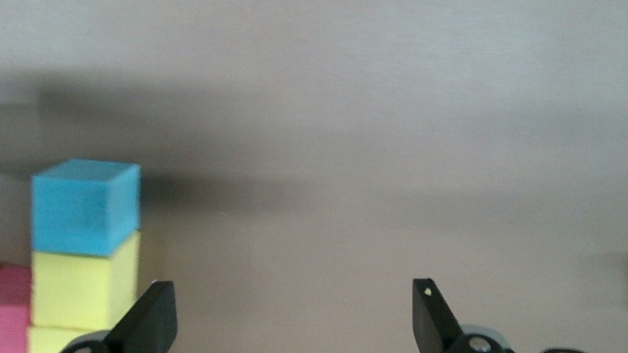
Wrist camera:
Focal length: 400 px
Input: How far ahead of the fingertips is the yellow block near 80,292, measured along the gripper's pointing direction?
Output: 146 millimetres forward.
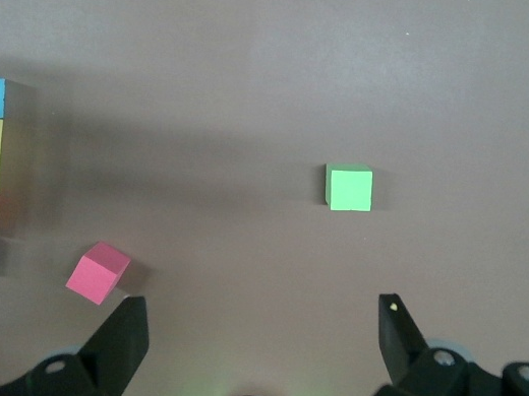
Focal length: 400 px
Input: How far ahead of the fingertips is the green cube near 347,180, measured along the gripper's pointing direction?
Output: 402 millimetres forward.
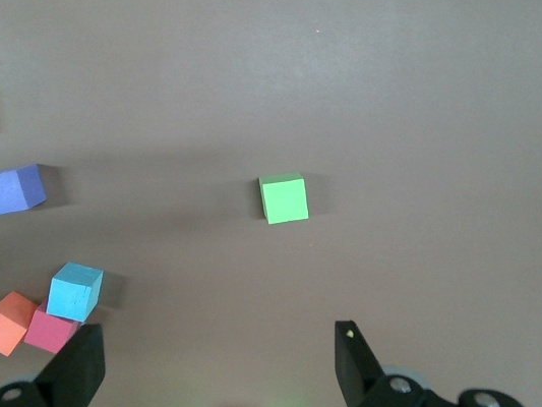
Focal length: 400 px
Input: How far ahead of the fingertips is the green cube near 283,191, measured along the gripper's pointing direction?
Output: 395 millimetres forward.
